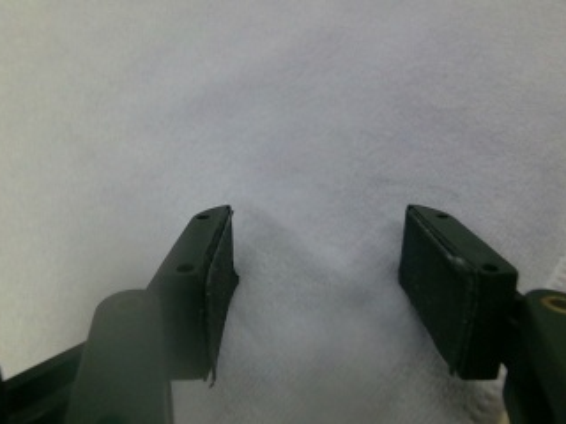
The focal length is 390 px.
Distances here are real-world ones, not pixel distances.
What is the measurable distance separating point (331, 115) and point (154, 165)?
76 mm

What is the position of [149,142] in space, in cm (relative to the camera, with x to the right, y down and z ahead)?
(-5.8, -3.0, 16.7)

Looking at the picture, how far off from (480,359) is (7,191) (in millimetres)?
185

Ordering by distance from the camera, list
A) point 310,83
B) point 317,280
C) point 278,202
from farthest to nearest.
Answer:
point 310,83, point 278,202, point 317,280

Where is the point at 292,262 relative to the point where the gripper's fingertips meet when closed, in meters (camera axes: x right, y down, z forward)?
(-0.006, 0.008, 0.001)

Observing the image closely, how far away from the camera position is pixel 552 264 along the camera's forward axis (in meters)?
0.09

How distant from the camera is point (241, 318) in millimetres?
105

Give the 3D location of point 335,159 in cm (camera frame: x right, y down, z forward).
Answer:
(1.8, -1.8, 13.6)

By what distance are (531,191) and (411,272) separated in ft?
0.15

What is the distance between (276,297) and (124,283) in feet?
0.19

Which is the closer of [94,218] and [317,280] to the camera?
[317,280]

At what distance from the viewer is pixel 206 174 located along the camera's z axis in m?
0.15

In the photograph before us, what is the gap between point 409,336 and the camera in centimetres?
9.2

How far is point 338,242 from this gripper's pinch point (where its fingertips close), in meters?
0.008

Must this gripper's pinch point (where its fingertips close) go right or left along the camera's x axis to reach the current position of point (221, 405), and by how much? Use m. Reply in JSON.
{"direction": "left", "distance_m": 0.025}

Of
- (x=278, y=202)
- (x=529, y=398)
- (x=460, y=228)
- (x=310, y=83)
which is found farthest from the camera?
(x=310, y=83)

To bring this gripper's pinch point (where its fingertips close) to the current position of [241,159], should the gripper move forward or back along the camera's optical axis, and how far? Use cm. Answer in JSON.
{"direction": "forward", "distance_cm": 3.9}

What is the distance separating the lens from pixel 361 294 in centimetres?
10.1

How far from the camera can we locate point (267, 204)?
13.2 centimetres

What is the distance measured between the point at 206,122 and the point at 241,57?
0.113 ft

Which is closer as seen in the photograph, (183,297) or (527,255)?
(183,297)

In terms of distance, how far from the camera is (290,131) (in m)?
0.15

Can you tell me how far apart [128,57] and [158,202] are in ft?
0.26

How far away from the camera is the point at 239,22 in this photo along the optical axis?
0.18 meters

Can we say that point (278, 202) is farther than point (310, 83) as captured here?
No

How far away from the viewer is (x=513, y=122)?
0.13 metres

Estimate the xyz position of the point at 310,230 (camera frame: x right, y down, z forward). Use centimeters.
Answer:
(0.8, 0.6, 11.9)
